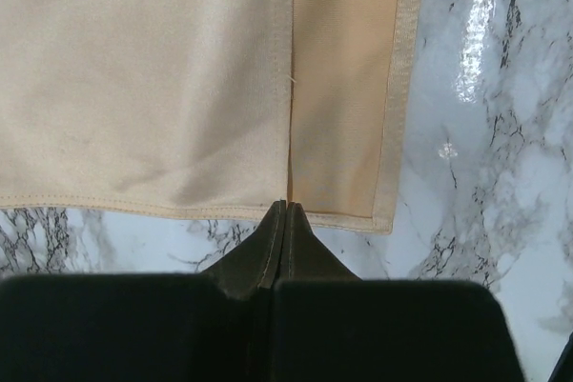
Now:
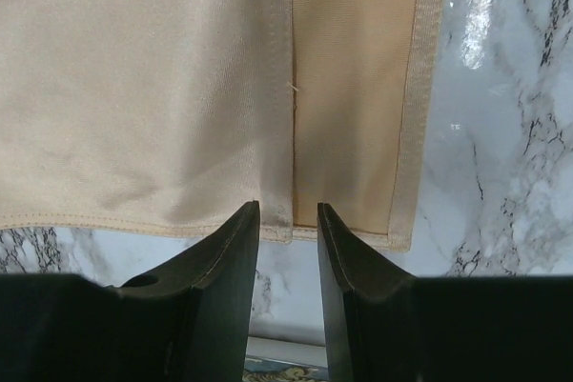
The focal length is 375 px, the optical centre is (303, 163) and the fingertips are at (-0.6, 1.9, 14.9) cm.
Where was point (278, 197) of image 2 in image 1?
[275, 181]
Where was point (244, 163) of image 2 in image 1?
[246, 148]
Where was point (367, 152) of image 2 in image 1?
[354, 141]
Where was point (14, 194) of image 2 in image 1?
[33, 176]
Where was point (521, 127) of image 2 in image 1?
[486, 121]
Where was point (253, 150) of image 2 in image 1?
[254, 136]
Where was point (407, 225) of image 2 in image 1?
[389, 209]
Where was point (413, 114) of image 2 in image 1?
[394, 107]
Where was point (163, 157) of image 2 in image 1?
[173, 142]
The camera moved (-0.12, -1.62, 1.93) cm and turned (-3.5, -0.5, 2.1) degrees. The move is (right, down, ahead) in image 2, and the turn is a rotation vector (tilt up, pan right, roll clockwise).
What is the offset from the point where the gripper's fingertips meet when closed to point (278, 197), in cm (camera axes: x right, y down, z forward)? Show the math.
Same point in image 1: (275, 181)
Lens distortion: small
Corrected for the turn = (275, 181) rotated by (3.5, 0.5, -2.1) degrees = (279, 159)
Shift in y = 159 − 197 = -38 px
Pixels from centre = 159 − 163 = -4 px
Depth = (focal length × move down − pixels from centre × move ahead) ÷ shift = (375 × (-1.62) − (-4) × 1.93) ÷ (-38) = (-607.5 − (-7.72)) ÷ (-38) = -599.78 ÷ (-38) = 15.8 cm
Right of the camera = (x − centre x) × depth ÷ focal length = (278 − 303) × 15.8 ÷ 375 = -1.1 cm
Down from the camera = (y − centre y) × depth ÷ focal length = (197 − 163) × 15.8 ÷ 375 = 1.4 cm
Offset = (right, down, depth) − fingertips = (-1.1, 1.4, 15.8) − (-0.6, 1.9, 14.9) = (-0.5, -0.5, 0.9) cm
Between the fingers? maybe
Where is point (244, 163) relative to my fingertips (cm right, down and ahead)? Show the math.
Same point in image 1: (246, 148)
Lens distortion: small
Corrected for the turn = (246, 148) rotated by (3.5, 0.5, -2.1) degrees = (248, 127)
Shift in y = 127 − 163 = -36 px
Pixels from centre = 127 − 163 = -36 px
Depth = (focal length × move down − pixels from centre × move ahead) ÷ shift = (375 × (-1.62) − (-36) × 1.93) ÷ (-36) = (-607.5 − (-69.48)) ÷ (-36) = -538.02 ÷ (-36) = 14.9 cm
Right of the camera = (x − centre x) × depth ÷ focal length = (244 − 303) × 14.9 ÷ 375 = -2.3 cm
Down from the camera = (y − centre y) × depth ÷ focal length = (163 − 163) × 14.9 ÷ 375 = 0.0 cm
Offset = (right, down, depth) − fingertips = (-2.3, 0.0, 14.9) − (-0.6, 1.9, 14.9) = (-1.7, -1.9, 0.0) cm
Between the fingers? maybe
